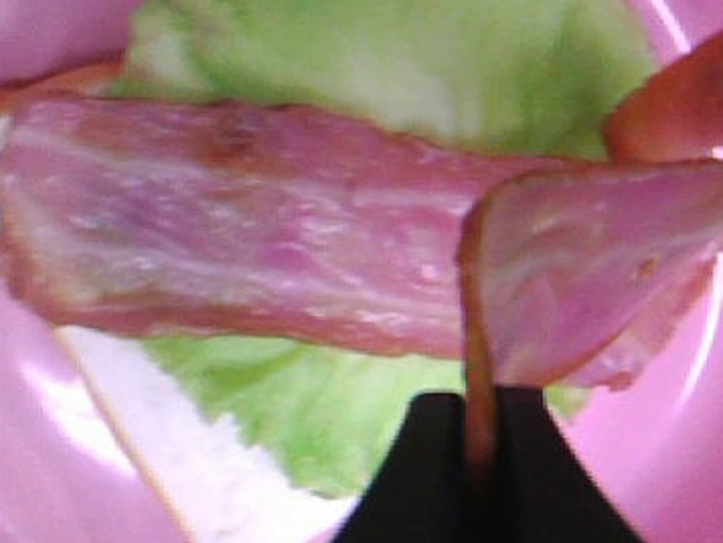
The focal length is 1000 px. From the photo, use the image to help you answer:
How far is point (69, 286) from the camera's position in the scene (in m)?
0.180

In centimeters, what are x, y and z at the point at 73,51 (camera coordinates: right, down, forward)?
(-5.3, -4.1, 19.2)

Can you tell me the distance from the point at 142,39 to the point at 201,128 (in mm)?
17

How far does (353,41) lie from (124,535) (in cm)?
11.5

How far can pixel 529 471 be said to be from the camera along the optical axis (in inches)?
3.77

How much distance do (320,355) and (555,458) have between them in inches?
3.99

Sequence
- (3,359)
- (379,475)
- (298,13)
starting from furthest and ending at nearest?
(3,359) → (298,13) → (379,475)

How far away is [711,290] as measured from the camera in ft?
0.753

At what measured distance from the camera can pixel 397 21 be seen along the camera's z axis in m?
0.179

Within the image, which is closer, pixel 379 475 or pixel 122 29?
pixel 379 475

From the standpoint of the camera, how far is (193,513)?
20.6 cm

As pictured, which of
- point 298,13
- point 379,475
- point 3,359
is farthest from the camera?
point 3,359

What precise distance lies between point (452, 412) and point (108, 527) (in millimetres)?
131

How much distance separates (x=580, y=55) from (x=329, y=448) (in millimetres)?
92

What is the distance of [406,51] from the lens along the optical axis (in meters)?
0.181

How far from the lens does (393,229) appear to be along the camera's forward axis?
186 millimetres

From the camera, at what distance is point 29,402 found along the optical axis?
209 millimetres

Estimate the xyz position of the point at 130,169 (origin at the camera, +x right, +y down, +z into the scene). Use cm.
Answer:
(-3.9, -1.8, 17.5)

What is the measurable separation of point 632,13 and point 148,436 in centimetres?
12.4

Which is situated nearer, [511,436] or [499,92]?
[511,436]

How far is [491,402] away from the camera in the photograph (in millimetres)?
112

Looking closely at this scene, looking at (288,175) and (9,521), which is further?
(9,521)

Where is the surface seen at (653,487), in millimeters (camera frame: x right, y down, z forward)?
(70, 52, 238)
